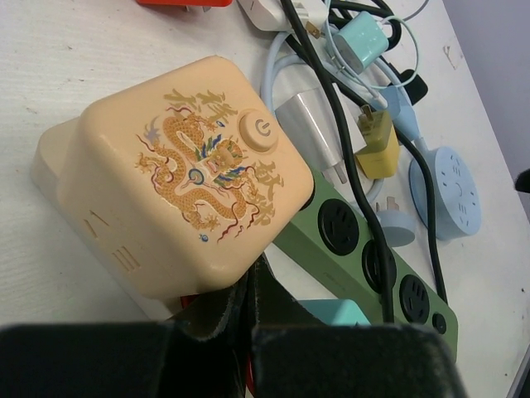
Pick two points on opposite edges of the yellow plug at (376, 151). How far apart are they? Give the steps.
Physical span ~ 6.0 cm
Edges: (375, 179), (380, 111)
Apparent span = sqrt((380 - 375)**2 + (179 - 111)**2) = 68 px
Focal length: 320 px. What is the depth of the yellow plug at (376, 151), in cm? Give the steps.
Distance from the camera = focal length * physical span / apparent span = 320 * 6.0 / 68 = 28.2 cm
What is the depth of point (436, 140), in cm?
41.9
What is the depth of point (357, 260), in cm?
21.0
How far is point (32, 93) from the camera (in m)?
0.141
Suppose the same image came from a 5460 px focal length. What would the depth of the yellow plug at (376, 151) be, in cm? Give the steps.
Distance from the camera = focal length * physical span / apparent span = 5460 * 6.0 / 68 = 481.8 cm
